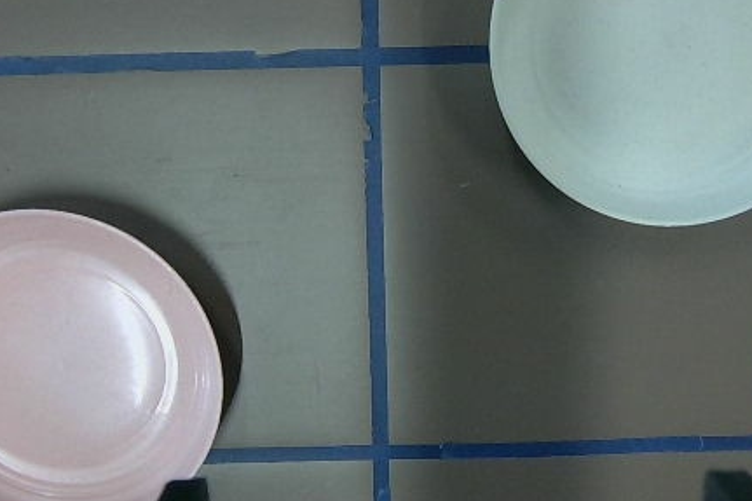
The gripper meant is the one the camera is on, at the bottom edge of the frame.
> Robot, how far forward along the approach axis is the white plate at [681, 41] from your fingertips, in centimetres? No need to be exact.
30 centimetres
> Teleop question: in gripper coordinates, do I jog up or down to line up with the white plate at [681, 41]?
Up
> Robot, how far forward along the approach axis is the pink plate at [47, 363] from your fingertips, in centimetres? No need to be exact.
32 centimetres
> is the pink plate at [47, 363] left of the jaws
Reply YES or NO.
YES
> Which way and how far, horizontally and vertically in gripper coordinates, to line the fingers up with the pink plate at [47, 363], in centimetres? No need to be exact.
Left by 22 centimetres; down by 8 centimetres
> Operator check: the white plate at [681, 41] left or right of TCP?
Right
